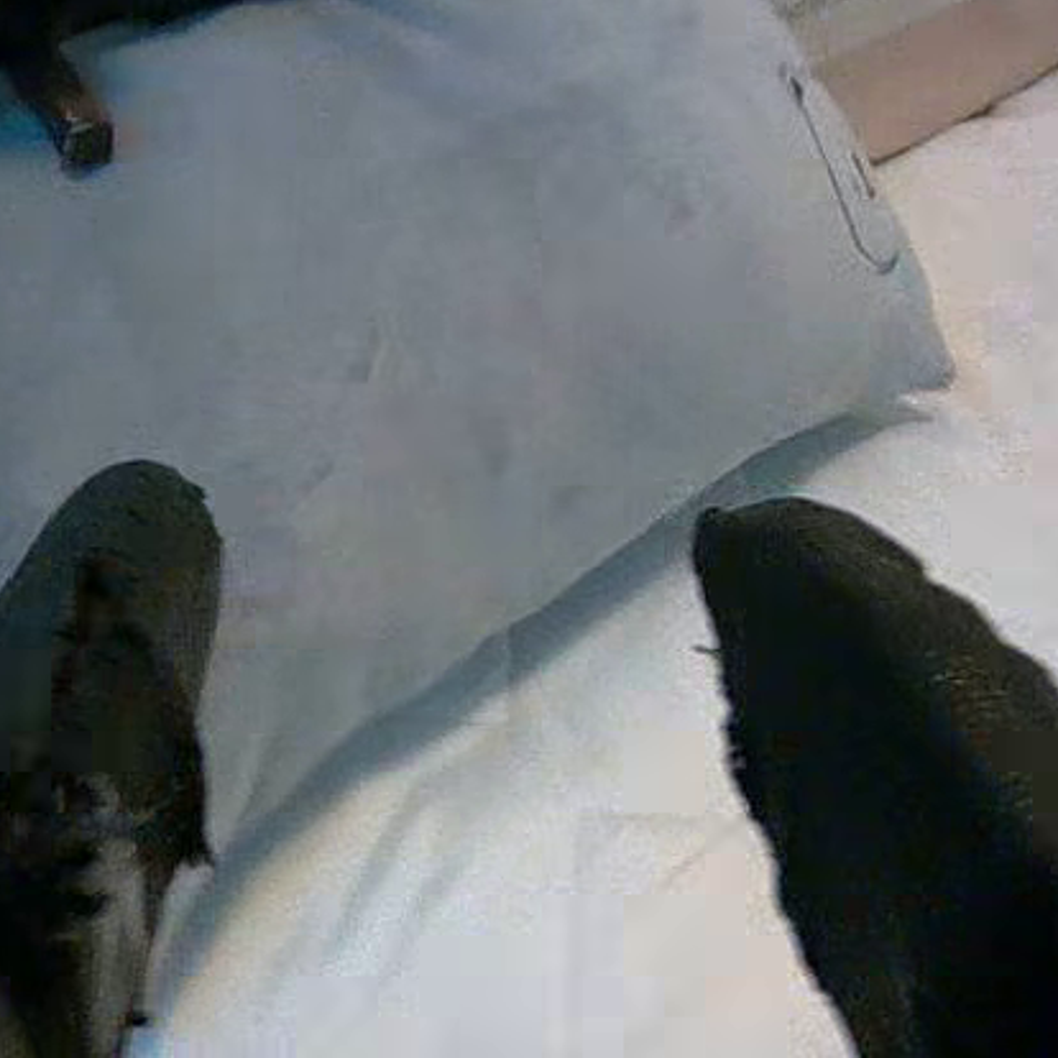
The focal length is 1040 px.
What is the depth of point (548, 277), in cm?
31.2
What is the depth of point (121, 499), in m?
0.09
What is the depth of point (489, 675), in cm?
34.7
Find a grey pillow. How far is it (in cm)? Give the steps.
Position in the image: (484, 233)
Edges: (138, 32), (513, 620)
Size in pixels = sqrt((513 - 138)^2 + (620 - 32)^2) = 697 px
Actual size: about 20.3 cm
Distance = focal length * actual size / size in pixels = 1040 * 20.3 / 697 = 30.3 cm
